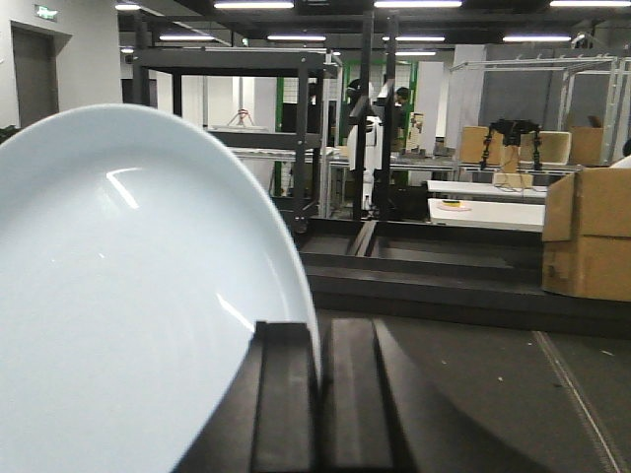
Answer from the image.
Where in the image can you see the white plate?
(128, 314)
